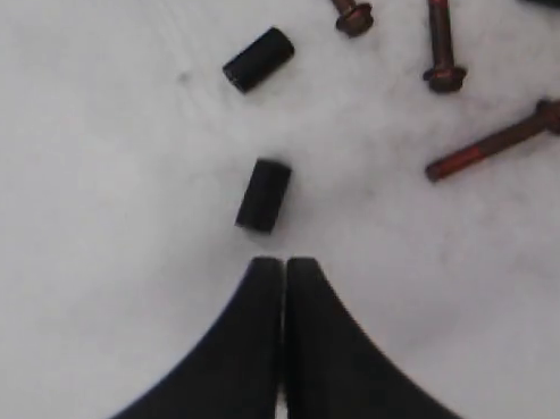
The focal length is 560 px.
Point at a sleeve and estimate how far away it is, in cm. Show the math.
Pixel: (264, 194)
Endpoints: (252, 230), (276, 160)
Size in the image = √((276 - 252)² + (230 - 160)²) = 74 px
Actual size ≈ 3.7 cm
Depth = focal length × actual size / size in the image = 560 × 3.7 / 74 = 28.0 cm
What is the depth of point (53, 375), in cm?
25.6
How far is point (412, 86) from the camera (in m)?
0.30
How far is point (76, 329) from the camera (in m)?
0.26
